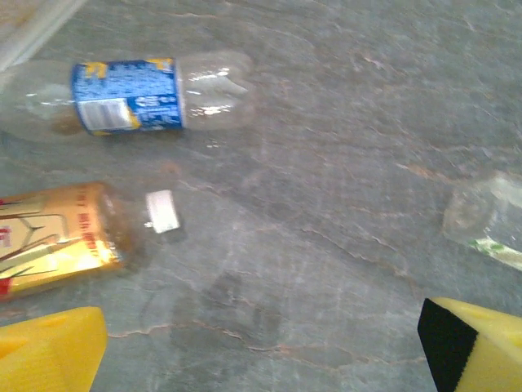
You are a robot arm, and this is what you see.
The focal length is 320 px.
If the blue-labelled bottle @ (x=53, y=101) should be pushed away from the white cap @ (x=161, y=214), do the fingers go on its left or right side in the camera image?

right

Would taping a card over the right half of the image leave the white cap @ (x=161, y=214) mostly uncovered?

yes

